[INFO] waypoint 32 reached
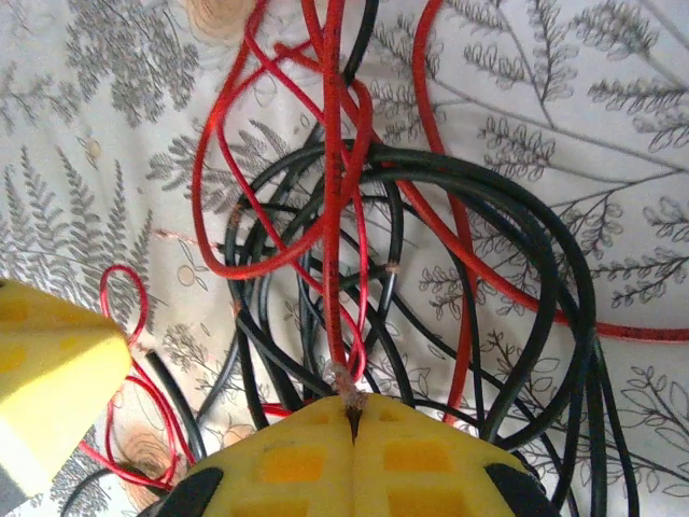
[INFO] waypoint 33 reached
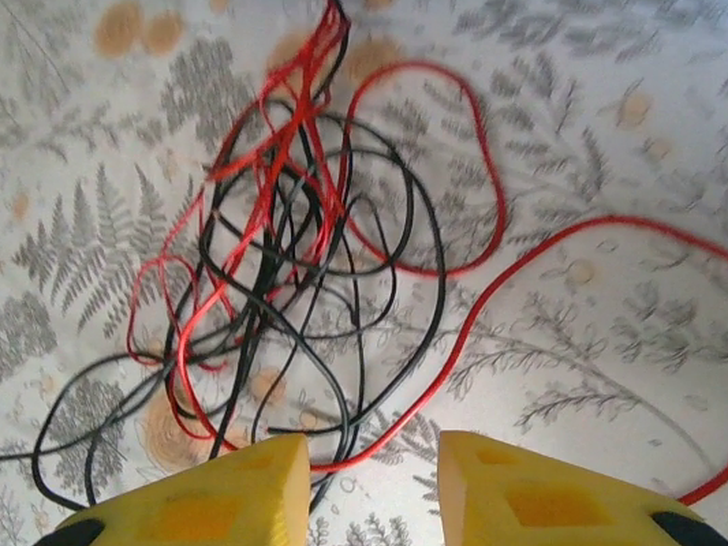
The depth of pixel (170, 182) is 0.30 metres.
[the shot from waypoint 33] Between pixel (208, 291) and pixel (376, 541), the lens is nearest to pixel (376, 541).
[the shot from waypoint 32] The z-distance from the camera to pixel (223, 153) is 0.14 metres.
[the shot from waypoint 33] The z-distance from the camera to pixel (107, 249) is 0.31 metres.
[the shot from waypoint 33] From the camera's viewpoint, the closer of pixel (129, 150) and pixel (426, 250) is pixel (426, 250).
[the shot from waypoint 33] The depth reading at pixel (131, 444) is 0.28 metres.
